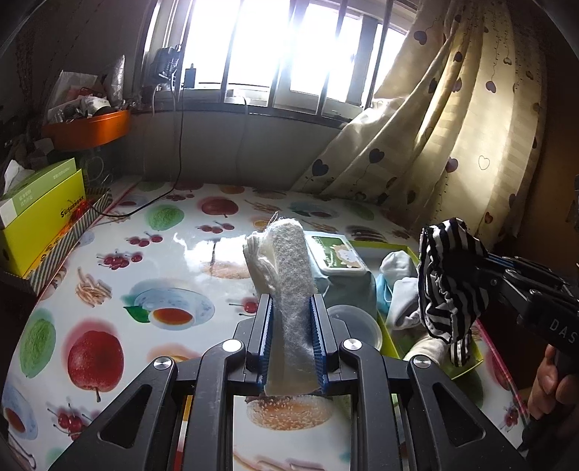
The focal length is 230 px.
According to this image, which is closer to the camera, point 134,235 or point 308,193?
point 134,235

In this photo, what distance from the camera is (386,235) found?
1.717ft

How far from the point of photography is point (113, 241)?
0.32 metres

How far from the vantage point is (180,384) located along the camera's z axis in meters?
0.06

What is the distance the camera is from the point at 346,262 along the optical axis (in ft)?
0.93

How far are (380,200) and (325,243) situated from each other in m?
0.47

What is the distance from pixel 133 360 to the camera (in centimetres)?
17.8

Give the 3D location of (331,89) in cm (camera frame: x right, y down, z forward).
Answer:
(13.8, -48.3, 63.6)

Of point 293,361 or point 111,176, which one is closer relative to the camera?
point 293,361

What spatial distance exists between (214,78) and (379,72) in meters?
0.49

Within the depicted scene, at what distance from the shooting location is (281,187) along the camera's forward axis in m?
0.68

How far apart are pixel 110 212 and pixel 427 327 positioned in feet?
1.85

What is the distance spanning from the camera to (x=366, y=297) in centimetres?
26.8

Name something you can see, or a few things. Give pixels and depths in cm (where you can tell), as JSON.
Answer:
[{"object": "orange bin", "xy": [89, 129]}, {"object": "curtain", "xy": [440, 134], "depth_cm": 56.0}, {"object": "folded white cloth", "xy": [287, 269], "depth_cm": 12.5}, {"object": "yellow box", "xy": [40, 216]}, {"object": "round plastic lid", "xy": [356, 321], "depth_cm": 21.7}]

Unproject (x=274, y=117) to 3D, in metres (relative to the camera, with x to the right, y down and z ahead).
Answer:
(-0.043, -0.329, 0.582)

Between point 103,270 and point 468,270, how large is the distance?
16.77 inches

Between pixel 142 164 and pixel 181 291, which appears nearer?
pixel 181 291

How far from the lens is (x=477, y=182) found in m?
0.62
